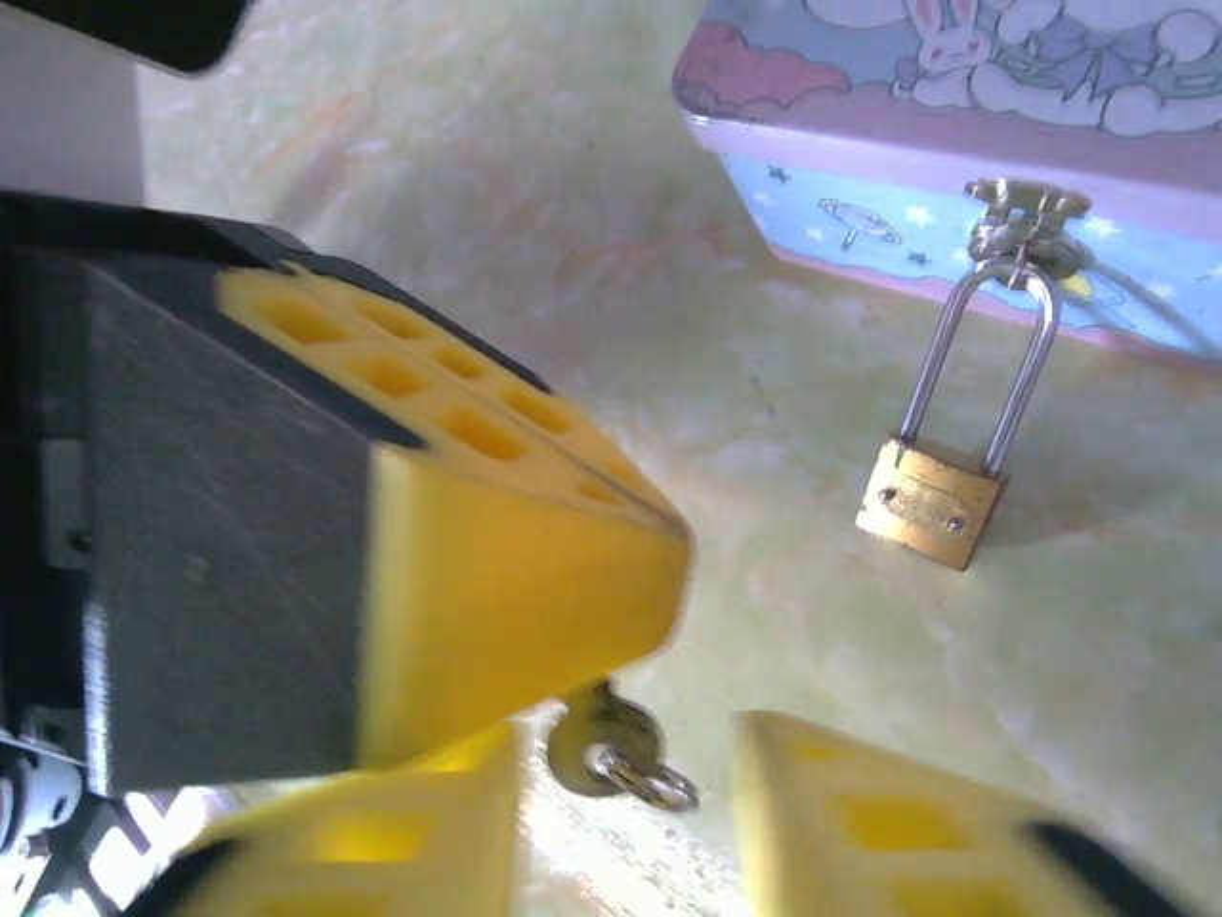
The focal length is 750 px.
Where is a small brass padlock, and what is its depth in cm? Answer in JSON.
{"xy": [930, 497], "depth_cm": 18.2}
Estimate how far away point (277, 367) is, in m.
0.07
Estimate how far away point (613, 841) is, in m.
0.21
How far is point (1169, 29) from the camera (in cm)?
13.2
